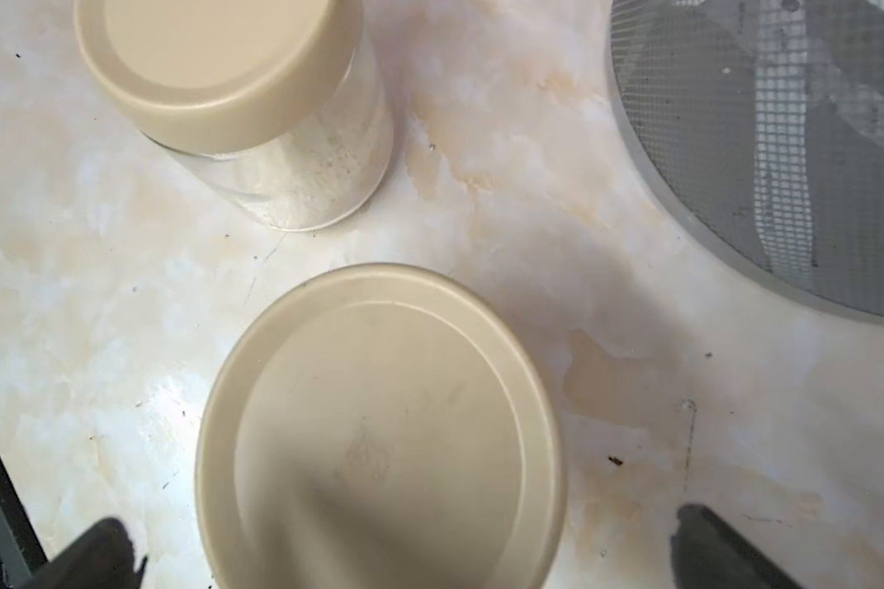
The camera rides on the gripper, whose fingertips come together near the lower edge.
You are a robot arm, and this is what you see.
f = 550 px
The gripper-frame vertical offset from the gripper line to the moldy rice at (x=315, y=175) comes out to 1.5 cm up.
The range from the camera to the moldy rice at (x=315, y=175) is 19.9 cm.
Horizontally, the moldy rice at (x=315, y=175) is offset from the gripper to the left.
